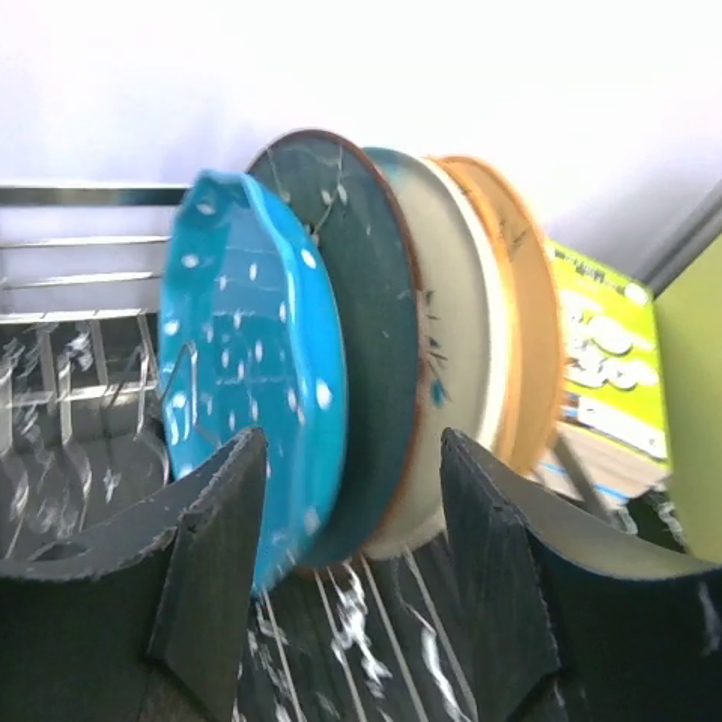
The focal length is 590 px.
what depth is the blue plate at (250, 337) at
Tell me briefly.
About 28.4 cm.
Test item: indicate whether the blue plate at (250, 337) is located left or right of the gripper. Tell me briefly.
Easy: left.
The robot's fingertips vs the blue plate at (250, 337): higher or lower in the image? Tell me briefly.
In the image, the robot's fingertips appear lower than the blue plate at (250, 337).
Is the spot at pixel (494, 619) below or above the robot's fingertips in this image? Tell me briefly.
The spot at pixel (494, 619) appears below the robot's fingertips in the image.
